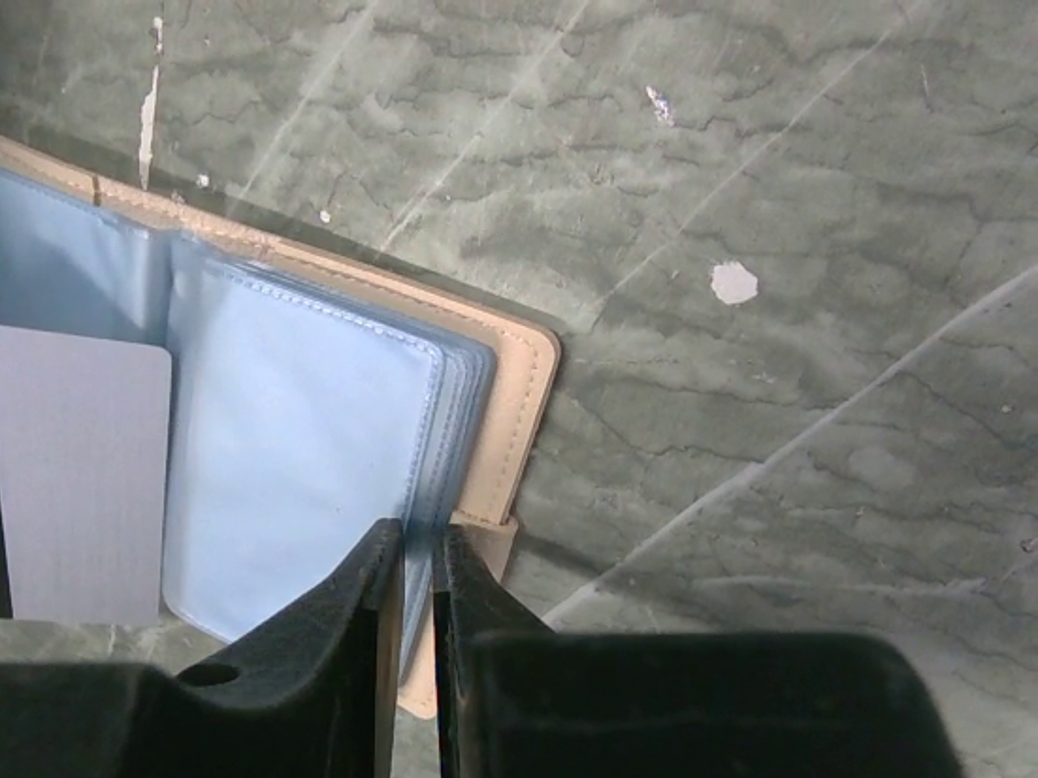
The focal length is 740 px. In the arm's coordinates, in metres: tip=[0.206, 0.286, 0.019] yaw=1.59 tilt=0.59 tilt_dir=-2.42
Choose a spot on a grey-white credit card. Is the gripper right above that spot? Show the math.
Grey-white credit card: pixel (51, 415)
Where the gripper would land: (455, 504)
Error right in the image ≈ -0.081 m
Error up in the image ≈ 0.018 m
Image right, in the arm's axes = (cos(yaw), sin(yaw)) = (cos(1.59), sin(1.59)) = (-0.019, 1.000)
Image up, in the arm's axes = (-sin(yaw), cos(yaw)) = (-1.000, -0.019)
Move = error right × image right + error up × image up = -0.081 × (-0.019, 1.000) + 0.018 × (-1.000, -0.019) = (-0.016, -0.081) m
New position = tip + move = (0.206, 0.286) + (-0.016, -0.081) = (0.190, 0.205) m
Length of the move = √((-0.016)² + (-0.081)²) = 0.083 m
Lined up (within 0.02 m)? 0.083 ≥ 0.02, so no
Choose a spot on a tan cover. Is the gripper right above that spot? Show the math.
Tan cover: pixel (524, 347)
Where the gripper would land: (455, 504)
Error right in the image ≈ 0.015 m
Error up in the image ≈ 0.038 m
Image right, in the arm's axes = (cos(yaw), sin(yaw)) = (cos(1.59), sin(1.59)) = (-0.019, 1.000)
Image up, in the arm's axes = (-sin(yaw), cos(yaw)) = (-1.000, -0.019)
Move = error right × image right + error up × image up = 0.015 × (-0.019, 1.000) + 0.038 × (-1.000, -0.019) = (-0.038, 0.014) m
New position = tip + move = (0.206, 0.286) + (-0.038, 0.014) = (0.168, 0.300) m
Length of the move = √((-0.038)² + 0.014²) = 0.040 m
Lined up (within 0.02 m)? 0.040 ≥ 0.02, so no
